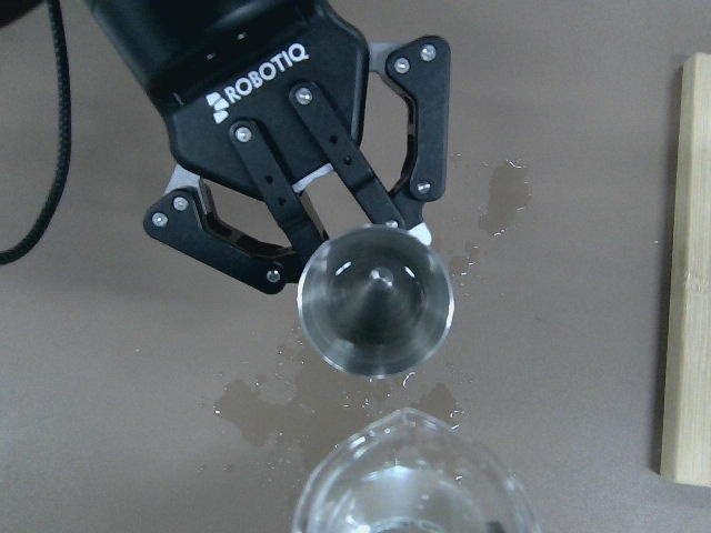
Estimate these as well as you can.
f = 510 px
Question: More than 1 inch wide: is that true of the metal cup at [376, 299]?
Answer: Yes.

